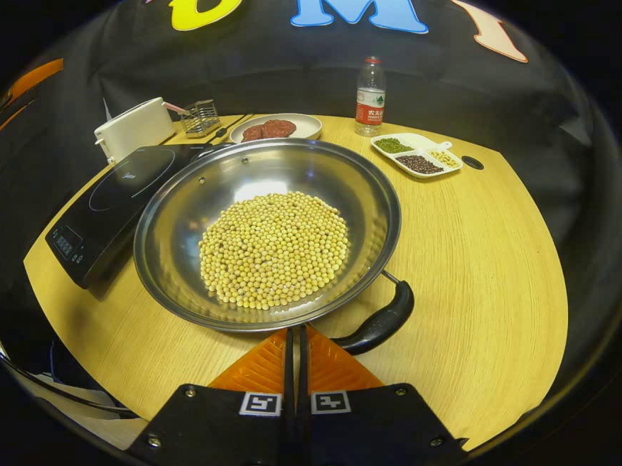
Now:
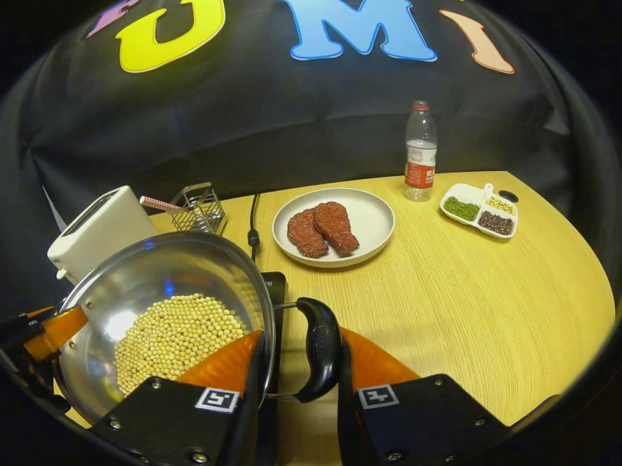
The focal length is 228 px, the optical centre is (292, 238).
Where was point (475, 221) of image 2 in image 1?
[394, 154]
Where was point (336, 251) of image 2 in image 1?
hidden
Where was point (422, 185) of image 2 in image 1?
[364, 121]
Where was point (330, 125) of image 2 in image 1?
[314, 72]
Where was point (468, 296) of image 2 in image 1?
hidden
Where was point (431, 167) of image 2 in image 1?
[373, 107]
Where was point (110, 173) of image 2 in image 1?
[154, 91]
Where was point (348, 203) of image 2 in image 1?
[302, 128]
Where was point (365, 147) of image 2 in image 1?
[340, 92]
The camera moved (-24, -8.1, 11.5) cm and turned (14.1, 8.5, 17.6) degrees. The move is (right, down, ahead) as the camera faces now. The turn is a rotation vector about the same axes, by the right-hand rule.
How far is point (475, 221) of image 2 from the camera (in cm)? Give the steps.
In image 1: (394, 154)
Lens distortion: too large to triangulate
Depth ≈ 30.7 cm
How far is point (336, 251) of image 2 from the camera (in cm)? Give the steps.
In image 1: hidden, so can't triangulate
Depth ≈ 35.5 cm
